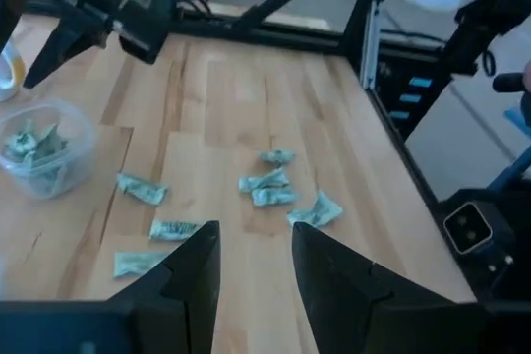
Operator: To open up the sideways distance to the pale green-and-white wrapper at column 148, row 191, should the arm shift left or right as seen by the wrist camera?
[A] right
[B] left
Robot: A
Operator: If the wrist camera rolled 180 degrees about its lens axis, on which side of the pale green-and-white wrapper would the handle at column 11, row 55 appear, right or left?
[A] left
[B] right
Robot: B
Operator: For a loop over y counting up from 0 in top-left-origin pixel coordinates, which is reached first, the handle or the pale green-and-white wrapper?
[A] the handle
[B] the pale green-and-white wrapper
Robot: A
Operator: If a tool sits on the right side of the handle in the camera's view and pushes it sideways, will the handle move away from the gripper?
[A] no
[B] yes
Robot: B
